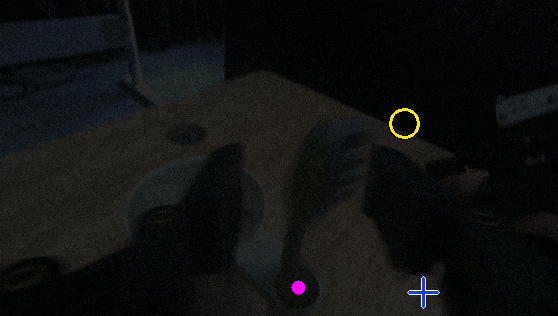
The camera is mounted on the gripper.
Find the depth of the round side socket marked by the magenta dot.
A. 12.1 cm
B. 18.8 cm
A. 12.1 cm
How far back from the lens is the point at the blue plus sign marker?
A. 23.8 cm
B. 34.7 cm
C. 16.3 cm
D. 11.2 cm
A. 23.8 cm
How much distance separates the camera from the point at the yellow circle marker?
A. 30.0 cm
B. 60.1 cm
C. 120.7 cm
C. 120.7 cm
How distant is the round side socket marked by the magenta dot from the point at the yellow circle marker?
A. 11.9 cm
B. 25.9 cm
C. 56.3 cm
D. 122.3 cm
D. 122.3 cm
